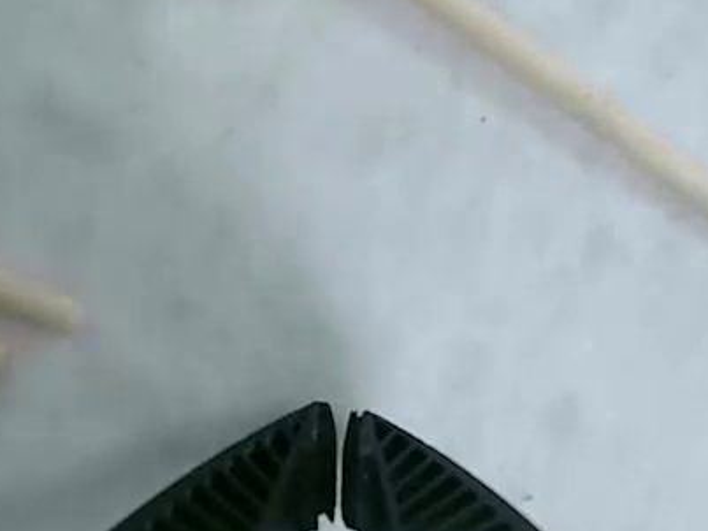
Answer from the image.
So how far away from us is point x=643, y=361 in this picture (millimeters)?
163 mm

how far between point x=545, y=438 and point x=700, y=178
In millimeters, please.
61 mm

From where the camera stands, is point x=538, y=145 or point x=454, y=498 closer?
point x=454, y=498

Work out how far point x=700, y=178 is from the camera's viewpoint. In millimeters, please.
160 mm

Compare point x=578, y=331 with point x=139, y=208: which one is closer to the camera?
point x=139, y=208

